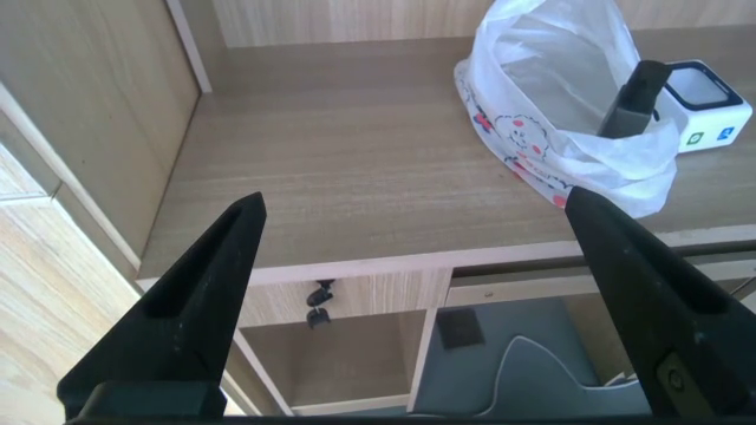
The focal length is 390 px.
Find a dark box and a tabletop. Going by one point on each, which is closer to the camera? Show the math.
Dark box: pixel (632, 100), depth ~ 36.6 cm
Tabletop: pixel (354, 165), depth ~ 44.8 cm
Depths: 36.6 < 44.8
Answer: dark box
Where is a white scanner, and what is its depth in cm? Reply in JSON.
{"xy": [709, 100], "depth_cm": 44.7}
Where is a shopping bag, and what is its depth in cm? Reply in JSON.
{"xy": [520, 130], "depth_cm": 40.1}
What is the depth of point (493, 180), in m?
0.437
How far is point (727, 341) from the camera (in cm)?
7.0
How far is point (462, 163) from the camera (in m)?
0.453
